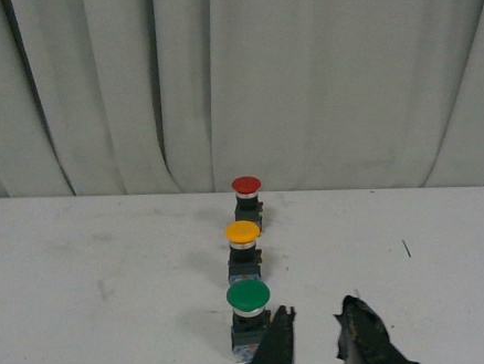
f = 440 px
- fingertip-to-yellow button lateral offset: 32 mm left
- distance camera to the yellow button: 474 mm
